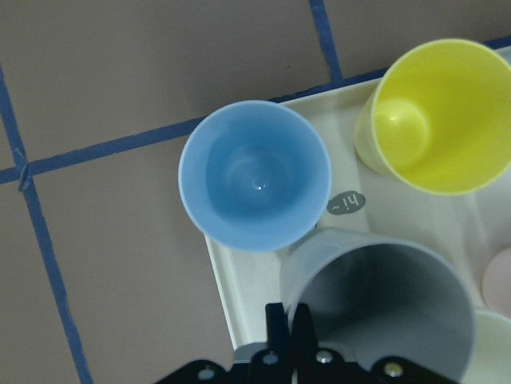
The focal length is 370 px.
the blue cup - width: 7.8 centimetres
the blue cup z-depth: 26.4 centimetres
